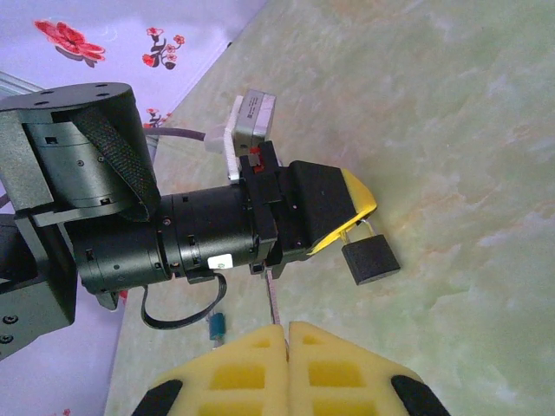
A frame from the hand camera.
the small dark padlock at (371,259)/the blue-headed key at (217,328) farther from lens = blue-headed key
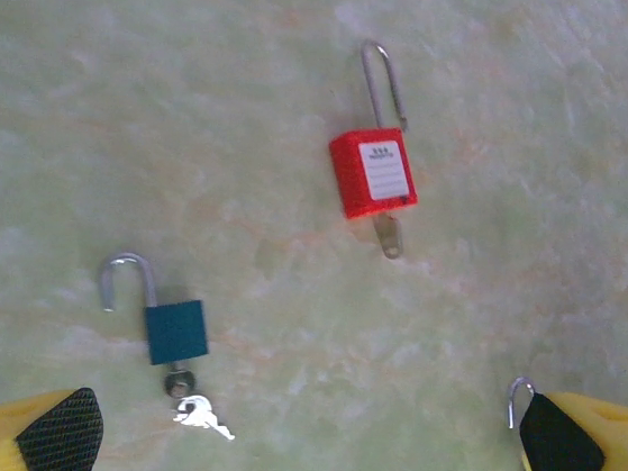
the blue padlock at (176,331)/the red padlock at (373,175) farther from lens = red padlock
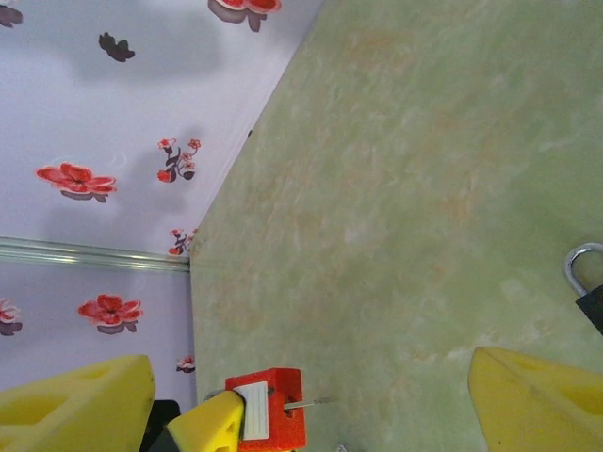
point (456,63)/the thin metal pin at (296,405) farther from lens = point (456,63)
